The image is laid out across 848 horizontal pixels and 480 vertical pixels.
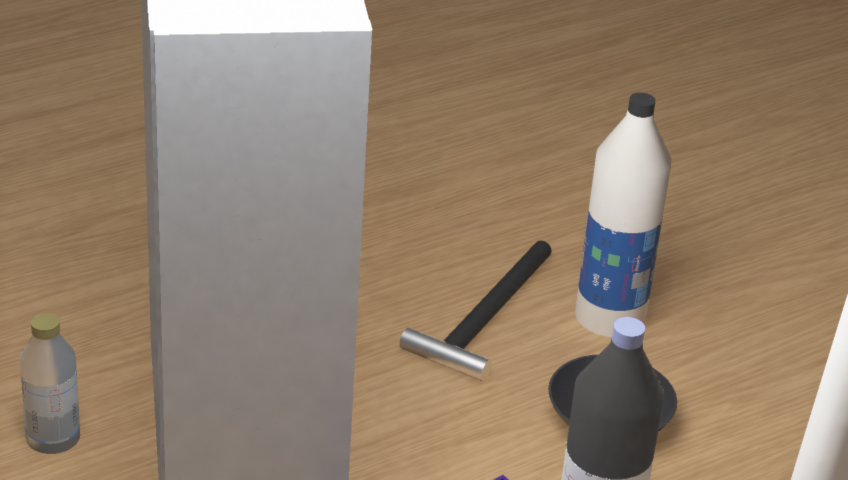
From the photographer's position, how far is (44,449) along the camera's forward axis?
6.709ft

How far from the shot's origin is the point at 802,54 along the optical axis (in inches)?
114.16

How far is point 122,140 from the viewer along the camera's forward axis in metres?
2.578

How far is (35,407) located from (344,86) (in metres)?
0.619

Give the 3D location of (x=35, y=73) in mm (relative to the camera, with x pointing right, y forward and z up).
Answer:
(-563, 2710, 241)

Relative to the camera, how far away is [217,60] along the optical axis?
1.574 meters

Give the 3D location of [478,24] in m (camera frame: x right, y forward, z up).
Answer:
(0.085, 2.915, 0.336)

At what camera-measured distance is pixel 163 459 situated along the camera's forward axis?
183.1 centimetres

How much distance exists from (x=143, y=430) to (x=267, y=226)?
0.498 meters

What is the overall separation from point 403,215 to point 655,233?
39.6 cm

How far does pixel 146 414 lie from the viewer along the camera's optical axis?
2.112 metres

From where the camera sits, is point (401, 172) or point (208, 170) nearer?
point (208, 170)

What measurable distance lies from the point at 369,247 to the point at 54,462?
21.55 inches

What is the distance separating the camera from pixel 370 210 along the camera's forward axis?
247.5cm

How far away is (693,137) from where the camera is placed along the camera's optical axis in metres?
2.677

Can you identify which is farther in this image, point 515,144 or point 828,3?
point 828,3

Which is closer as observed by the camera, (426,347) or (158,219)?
(158,219)

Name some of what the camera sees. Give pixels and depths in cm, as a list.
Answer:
- hammer (476, 320): 225.3 cm
